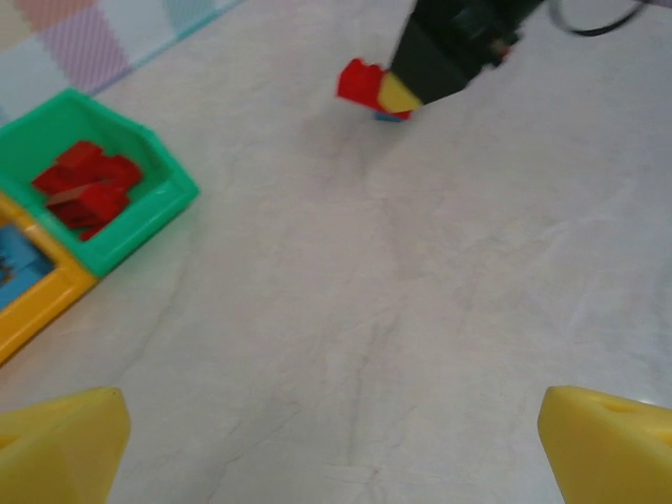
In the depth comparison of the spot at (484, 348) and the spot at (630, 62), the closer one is the spot at (484, 348).
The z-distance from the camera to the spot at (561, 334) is 12 inches.
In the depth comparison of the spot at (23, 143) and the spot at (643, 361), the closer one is the spot at (643, 361).
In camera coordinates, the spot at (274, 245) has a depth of 15 inches.
